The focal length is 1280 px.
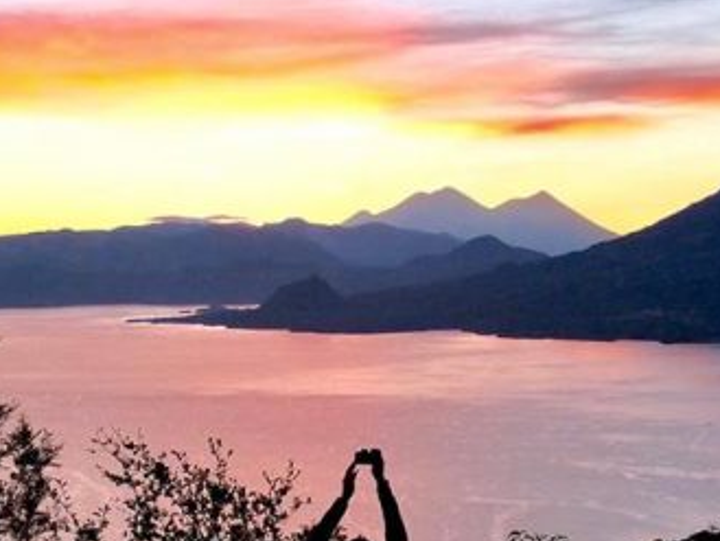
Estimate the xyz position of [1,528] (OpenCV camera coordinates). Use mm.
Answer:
(-8117, 5841, 28652)

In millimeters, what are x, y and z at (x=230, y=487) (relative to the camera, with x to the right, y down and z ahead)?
(-2482, 4164, 24423)

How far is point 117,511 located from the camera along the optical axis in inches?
2971

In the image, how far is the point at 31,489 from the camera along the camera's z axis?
29.7 m

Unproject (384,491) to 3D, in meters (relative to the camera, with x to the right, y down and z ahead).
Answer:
(0.15, 1.42, 8.17)

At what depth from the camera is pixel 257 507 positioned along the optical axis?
24115mm

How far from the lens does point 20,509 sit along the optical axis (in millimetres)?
29643

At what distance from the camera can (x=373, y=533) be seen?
72946 mm

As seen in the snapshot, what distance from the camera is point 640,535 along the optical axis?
77.1 meters

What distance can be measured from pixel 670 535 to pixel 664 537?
1.13m

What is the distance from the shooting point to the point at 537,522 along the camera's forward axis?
79.6 metres

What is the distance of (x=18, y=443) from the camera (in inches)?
1117

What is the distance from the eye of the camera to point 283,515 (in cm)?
2448
